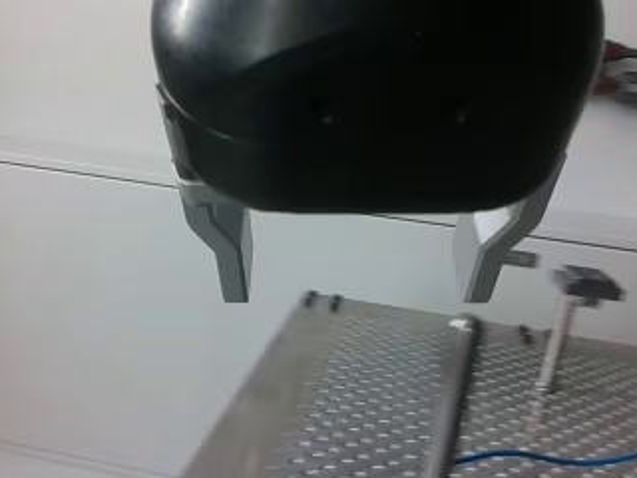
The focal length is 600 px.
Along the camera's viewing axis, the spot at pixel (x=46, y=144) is 146.1 cm out.
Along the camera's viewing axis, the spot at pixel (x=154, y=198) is 122.4 cm out.
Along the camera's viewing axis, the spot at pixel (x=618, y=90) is 127.1 cm out.
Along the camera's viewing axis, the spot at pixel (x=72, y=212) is 126.6 cm out.
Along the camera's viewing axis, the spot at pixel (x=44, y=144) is 145.5 cm out.
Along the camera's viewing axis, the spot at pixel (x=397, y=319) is 66.5 cm out.
